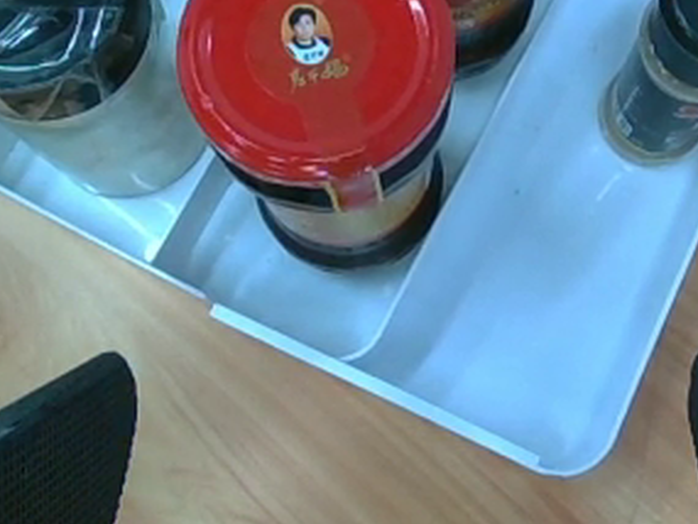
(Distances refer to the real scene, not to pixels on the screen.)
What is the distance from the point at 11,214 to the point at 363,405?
15.2 centimetres

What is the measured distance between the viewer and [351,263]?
323 millimetres

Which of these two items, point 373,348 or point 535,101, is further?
point 535,101

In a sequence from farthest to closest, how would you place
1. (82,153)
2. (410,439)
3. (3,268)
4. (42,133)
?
(3,268), (410,439), (82,153), (42,133)

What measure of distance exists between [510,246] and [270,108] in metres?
0.154

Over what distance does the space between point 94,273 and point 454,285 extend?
13.4 cm

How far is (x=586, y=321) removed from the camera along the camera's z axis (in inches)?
13.50

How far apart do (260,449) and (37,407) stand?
228 mm

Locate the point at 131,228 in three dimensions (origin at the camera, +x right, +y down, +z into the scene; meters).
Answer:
(-0.080, -0.012, 0.358)

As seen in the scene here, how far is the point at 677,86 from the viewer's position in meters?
0.280

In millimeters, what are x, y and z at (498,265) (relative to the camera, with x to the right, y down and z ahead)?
(56, 1, 349)

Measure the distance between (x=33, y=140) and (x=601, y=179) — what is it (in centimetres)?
19.9

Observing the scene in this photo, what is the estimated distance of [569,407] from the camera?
33.8cm

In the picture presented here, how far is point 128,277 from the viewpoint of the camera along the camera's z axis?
14.18 inches

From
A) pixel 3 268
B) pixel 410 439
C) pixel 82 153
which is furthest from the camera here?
pixel 3 268

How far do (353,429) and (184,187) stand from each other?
10.9 cm

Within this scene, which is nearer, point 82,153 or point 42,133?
point 42,133

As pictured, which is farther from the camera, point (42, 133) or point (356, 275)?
point (356, 275)

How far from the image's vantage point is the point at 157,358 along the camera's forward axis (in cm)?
35.4

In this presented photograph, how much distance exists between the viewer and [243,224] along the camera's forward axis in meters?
0.354

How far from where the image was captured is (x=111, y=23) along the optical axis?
0.846 feet

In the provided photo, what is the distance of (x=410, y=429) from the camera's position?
0.343 metres

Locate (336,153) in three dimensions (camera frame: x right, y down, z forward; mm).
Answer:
(-2, -25, 217)
